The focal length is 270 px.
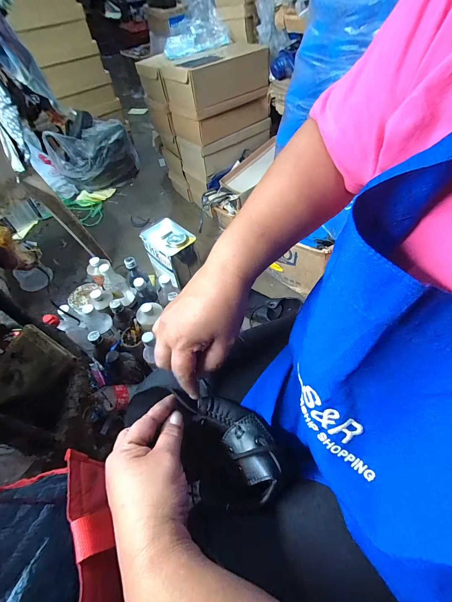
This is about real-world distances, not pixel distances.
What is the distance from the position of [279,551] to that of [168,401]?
15.9cm

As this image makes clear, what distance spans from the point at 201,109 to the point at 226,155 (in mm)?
192

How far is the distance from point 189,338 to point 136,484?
116mm

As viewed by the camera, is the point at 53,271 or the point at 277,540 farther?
the point at 53,271

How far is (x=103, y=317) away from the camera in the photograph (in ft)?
2.53

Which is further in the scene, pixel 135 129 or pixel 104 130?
pixel 135 129

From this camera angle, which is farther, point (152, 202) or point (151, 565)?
point (152, 202)

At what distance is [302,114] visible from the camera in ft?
2.22

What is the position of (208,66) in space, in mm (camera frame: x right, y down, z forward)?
(-53, -699, 813)

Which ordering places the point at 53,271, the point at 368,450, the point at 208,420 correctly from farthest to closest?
the point at 53,271
the point at 208,420
the point at 368,450

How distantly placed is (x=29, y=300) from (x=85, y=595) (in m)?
0.94

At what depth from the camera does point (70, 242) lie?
1145 millimetres

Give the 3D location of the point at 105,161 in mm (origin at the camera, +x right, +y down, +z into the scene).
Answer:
(-576, -667, 1305)

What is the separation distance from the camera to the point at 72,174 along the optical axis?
50.71 inches

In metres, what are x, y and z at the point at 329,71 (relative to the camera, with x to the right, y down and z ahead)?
(0.226, -0.499, 0.594)

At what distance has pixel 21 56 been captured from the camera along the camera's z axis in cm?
58.6

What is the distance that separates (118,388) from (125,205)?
0.98 metres

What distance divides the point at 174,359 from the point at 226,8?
1.26 meters

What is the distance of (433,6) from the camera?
150mm

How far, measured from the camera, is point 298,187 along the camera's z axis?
267 mm

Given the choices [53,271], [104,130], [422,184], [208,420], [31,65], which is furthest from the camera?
[104,130]

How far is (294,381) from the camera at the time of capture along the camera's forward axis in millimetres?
302

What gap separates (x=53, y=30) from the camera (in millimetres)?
1168
